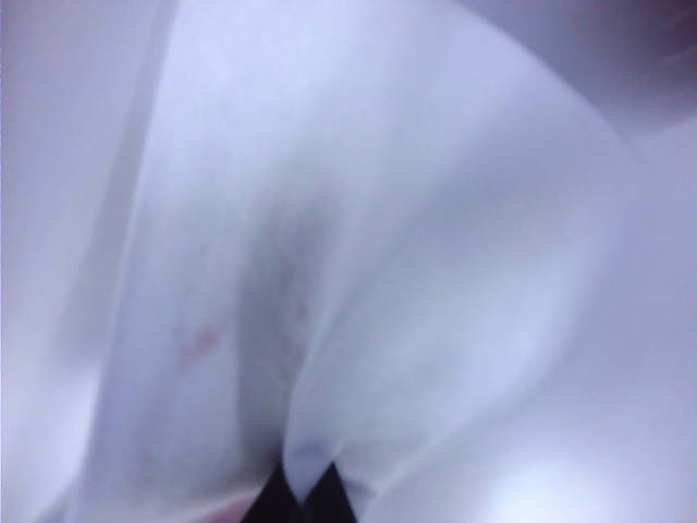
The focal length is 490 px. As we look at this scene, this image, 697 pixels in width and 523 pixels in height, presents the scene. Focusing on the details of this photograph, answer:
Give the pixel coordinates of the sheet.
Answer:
(359, 241)

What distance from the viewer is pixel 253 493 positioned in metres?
0.106
